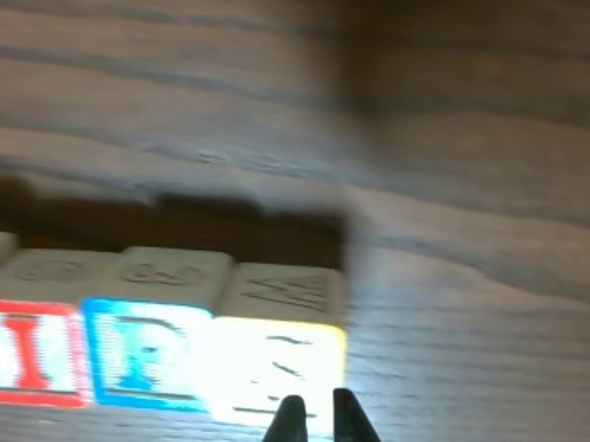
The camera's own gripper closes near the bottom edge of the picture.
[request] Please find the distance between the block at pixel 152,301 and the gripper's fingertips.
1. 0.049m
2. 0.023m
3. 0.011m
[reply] 1.
